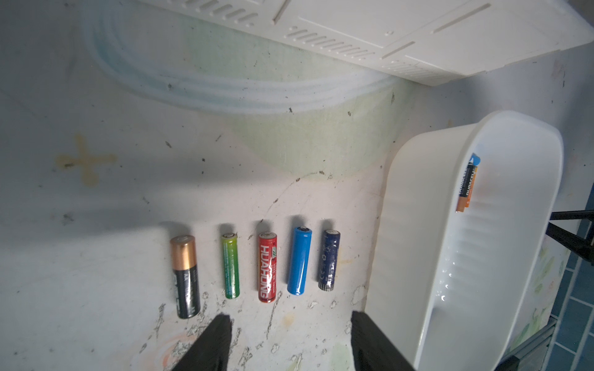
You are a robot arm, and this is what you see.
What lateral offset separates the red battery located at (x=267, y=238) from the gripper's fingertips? left 1.7 centimeters
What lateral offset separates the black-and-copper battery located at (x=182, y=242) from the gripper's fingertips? left 6.4 centimeters
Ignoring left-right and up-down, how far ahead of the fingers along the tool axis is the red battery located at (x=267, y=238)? 5.4 centimeters
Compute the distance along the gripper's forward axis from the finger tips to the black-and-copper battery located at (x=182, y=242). 3.6 centimeters
